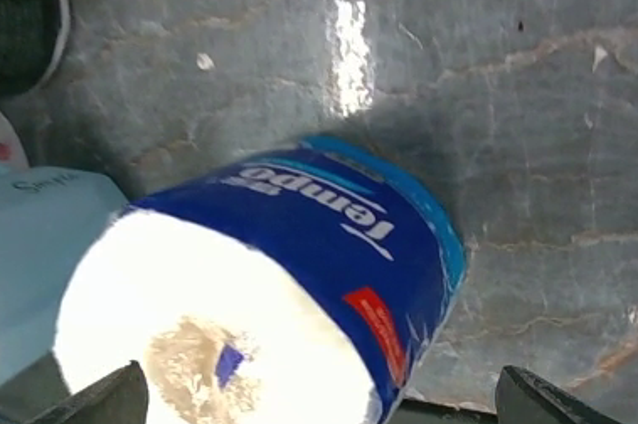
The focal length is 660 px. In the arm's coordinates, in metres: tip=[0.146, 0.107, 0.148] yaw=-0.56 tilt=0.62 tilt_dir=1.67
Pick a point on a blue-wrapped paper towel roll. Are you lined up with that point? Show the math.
Blue-wrapped paper towel roll: pixel (276, 288)
Spot straight below the gripper: (375, 314)
Offset right in the picture ≈ -0.022 m
Offset up in the picture ≈ 0.010 m
Picture right, in the arm's axes = (cos(yaw), sin(yaw)) = (cos(-0.56), sin(-0.56)) = (0.847, -0.531)
Picture up, in the arm's axes = (-sin(yaw), cos(yaw)) = (0.531, 0.847)
Move = offset right × picture right + offset up × picture up = -0.022 × (0.847, -0.531) + 0.010 × (0.531, 0.847) = (-0.013, 0.020) m
Goal = tip + move = (0.146, 0.107) + (-0.013, 0.020) = (0.133, 0.127) m
Length of the move = √((-0.013)² + 0.020²) = 0.024 m
Lined up (within 0.02 m)? 0.024 ≥ 0.02, so no
